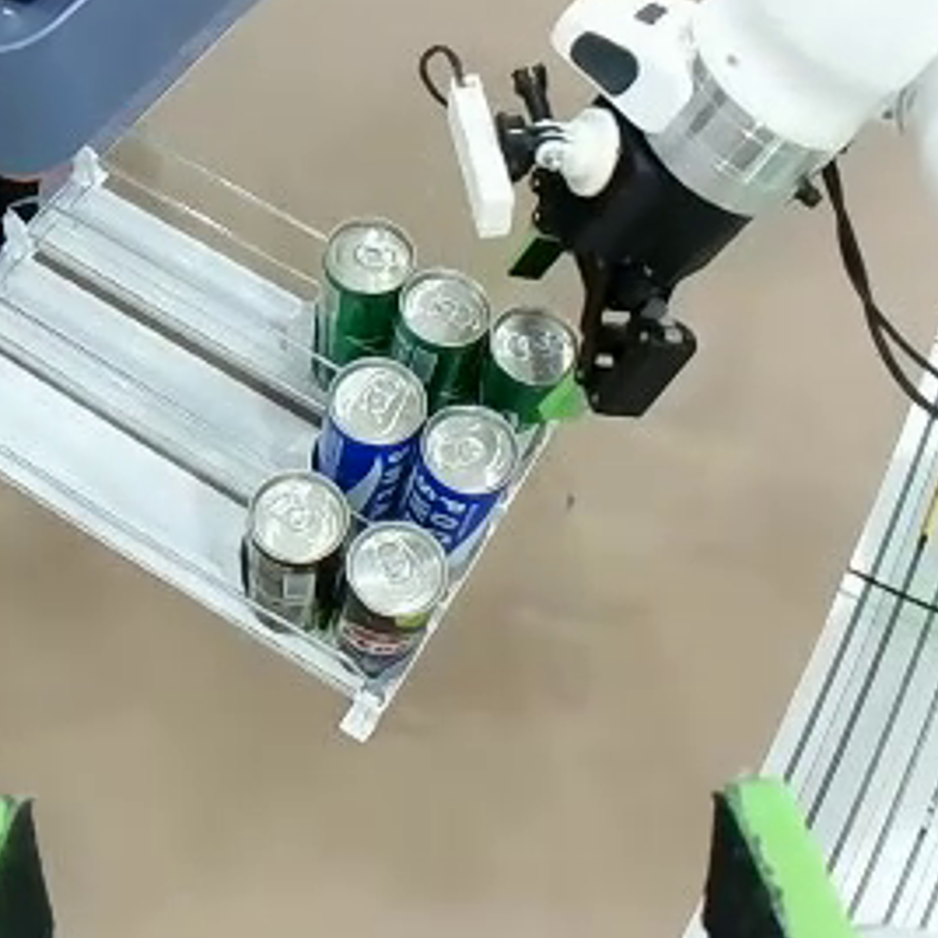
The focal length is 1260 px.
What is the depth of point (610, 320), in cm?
59.4
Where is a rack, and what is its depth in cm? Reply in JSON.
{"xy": [131, 372], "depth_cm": 79.5}
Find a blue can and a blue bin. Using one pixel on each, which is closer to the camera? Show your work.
Blue can: pixel (470, 453), depth: about 64.3 cm
Blue bin: pixel (12, 85), depth: about 53.9 cm
Compare the depths: 53.9 < 64.3
Closer to the camera: blue bin
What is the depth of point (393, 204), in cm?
89.1
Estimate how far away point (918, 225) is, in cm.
95.4
